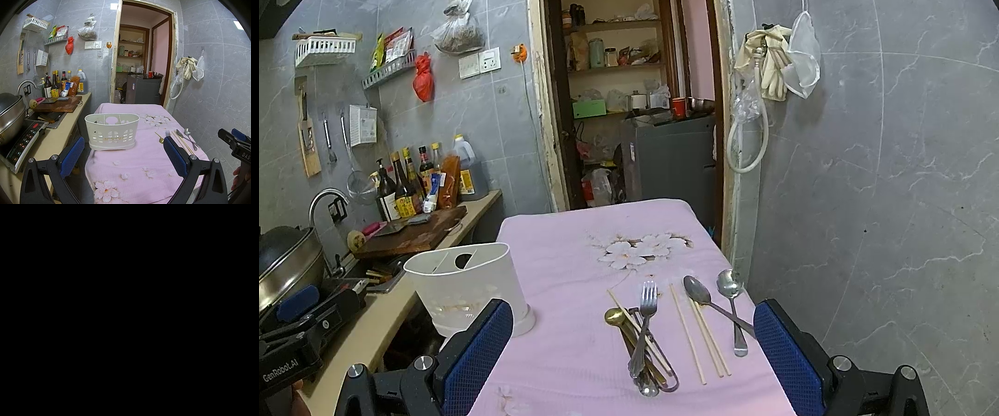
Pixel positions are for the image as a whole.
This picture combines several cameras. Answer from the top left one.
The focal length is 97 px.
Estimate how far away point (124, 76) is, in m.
2.169
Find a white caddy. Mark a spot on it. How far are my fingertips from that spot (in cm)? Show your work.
Where the fingertips would meet: at (123, 134), depth ≈ 13.1 cm
White caddy: at (112, 131), depth ≈ 30.6 cm
Forward = object depth - fingertip depth = 30.6 - 13.1 = 17.5 cm
Right of the fingertips ≈ -3.7 cm
Down from the fingertips ≈ 3.6 cm
Straight-line distance = sqrt(forward^2 + right^2 + down^2) = sqrt(17.5^2 + (-3.7)^2 + 3.6^2) = 18.2 cm
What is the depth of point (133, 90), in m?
1.505
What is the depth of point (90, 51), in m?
0.804
